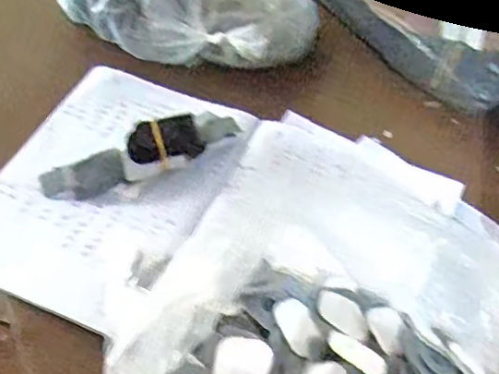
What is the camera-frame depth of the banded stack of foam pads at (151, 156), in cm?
48.4
